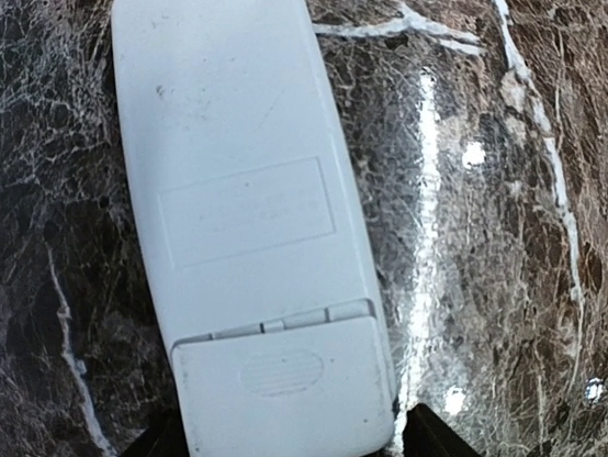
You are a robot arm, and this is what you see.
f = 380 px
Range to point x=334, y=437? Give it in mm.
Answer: Roughly 78 millimeters from the viewpoint.
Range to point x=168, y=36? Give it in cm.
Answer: Its depth is about 8.3 centimeters.
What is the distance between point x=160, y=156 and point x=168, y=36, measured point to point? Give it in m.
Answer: The distance is about 0.032 meters.
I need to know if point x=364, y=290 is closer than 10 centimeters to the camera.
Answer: yep
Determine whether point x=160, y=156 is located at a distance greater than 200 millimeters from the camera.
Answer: nope
